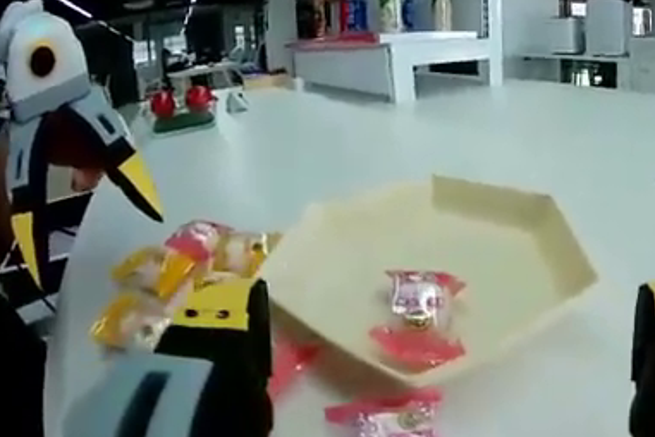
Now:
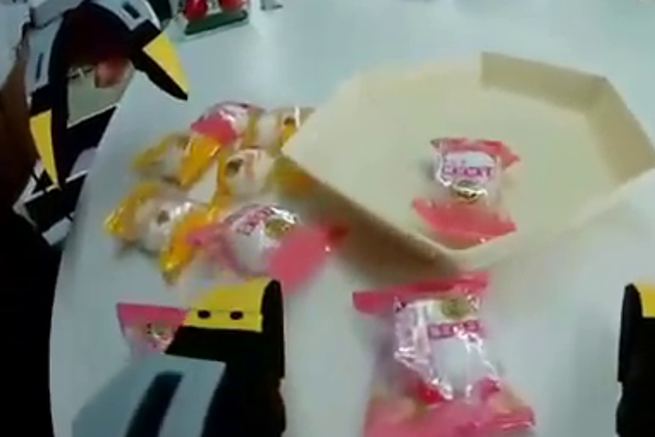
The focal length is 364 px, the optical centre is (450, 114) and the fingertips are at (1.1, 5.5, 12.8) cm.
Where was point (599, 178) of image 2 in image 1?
[544, 293]
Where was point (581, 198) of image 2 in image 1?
[528, 315]
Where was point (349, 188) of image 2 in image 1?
[314, 319]
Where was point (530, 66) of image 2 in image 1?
[478, 189]
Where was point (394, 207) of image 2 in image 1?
[354, 336]
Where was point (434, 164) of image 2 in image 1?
[389, 293]
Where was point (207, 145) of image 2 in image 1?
[181, 262]
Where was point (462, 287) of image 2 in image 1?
[417, 401]
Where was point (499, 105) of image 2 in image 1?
[450, 229]
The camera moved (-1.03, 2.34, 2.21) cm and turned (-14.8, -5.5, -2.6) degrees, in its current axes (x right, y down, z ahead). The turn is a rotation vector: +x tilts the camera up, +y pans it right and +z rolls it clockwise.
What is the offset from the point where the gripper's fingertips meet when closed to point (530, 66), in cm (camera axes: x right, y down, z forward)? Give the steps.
Same point in image 1: (478, 189)
Lens distortion: too large to triangulate
Depth: about 28.2 cm
Right of the camera: about 6.3 cm
Down from the camera: about -3.9 cm
From the fingertips = (right, down, depth) - fingertips = (6.3, -3.9, 28.2) - (1.1, 5.5, 12.8) = (5.2, -9.4, 15.4) cm
Between the fingers? no
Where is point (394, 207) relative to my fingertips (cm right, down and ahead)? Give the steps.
Same point in image 1: (354, 336)
Lens distortion: too large to triangulate
Depth: about 17.5 cm
Right of the camera: about -2.8 cm
Down from the camera: about 4.6 cm
From the fingertips = (right, down, depth) - fingertips = (-2.8, 4.6, 17.5) - (1.1, 5.5, 12.8) = (-3.9, -0.9, 4.7) cm
Between the fingers? no
